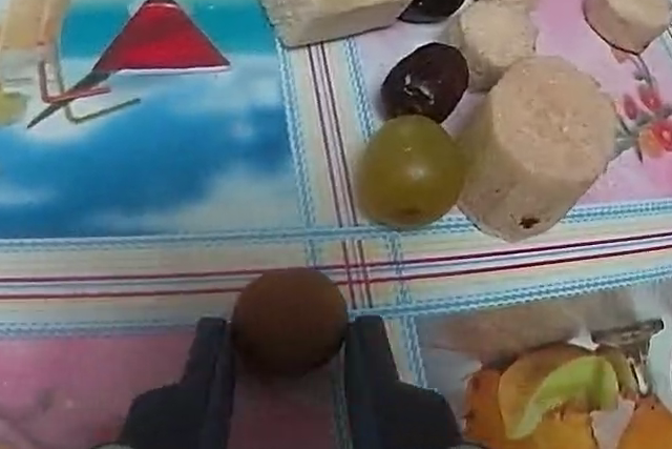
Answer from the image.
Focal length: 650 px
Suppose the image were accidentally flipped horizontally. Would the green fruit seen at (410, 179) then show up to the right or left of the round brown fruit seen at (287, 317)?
left
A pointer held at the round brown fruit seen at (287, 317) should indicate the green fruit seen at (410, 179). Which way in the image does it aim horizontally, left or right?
right
